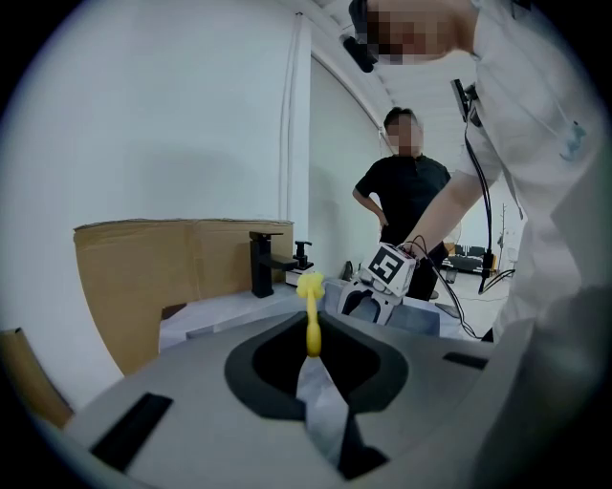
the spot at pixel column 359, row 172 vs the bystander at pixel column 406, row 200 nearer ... The bystander at pixel column 406, row 200
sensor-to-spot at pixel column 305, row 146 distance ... 54 cm
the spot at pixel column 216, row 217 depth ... 35 cm
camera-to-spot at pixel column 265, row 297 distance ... 36 cm
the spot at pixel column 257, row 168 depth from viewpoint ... 43 cm
